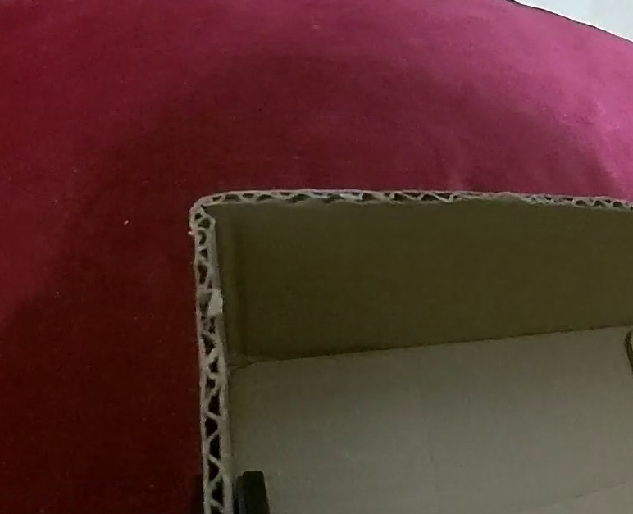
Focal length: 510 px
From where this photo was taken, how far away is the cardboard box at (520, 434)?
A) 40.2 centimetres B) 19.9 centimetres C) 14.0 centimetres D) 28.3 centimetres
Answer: C
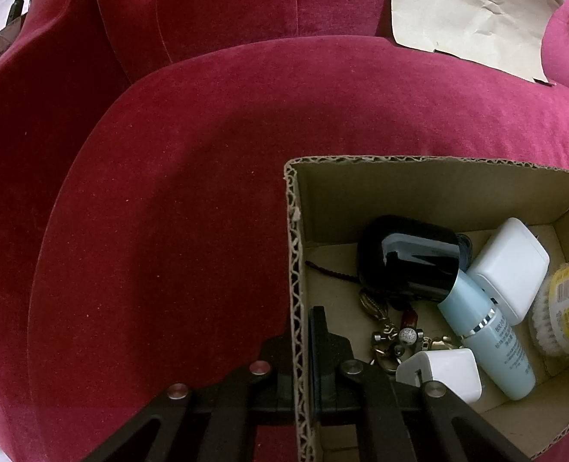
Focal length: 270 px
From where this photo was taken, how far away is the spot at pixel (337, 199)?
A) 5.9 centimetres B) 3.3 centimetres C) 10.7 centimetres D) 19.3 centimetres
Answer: C
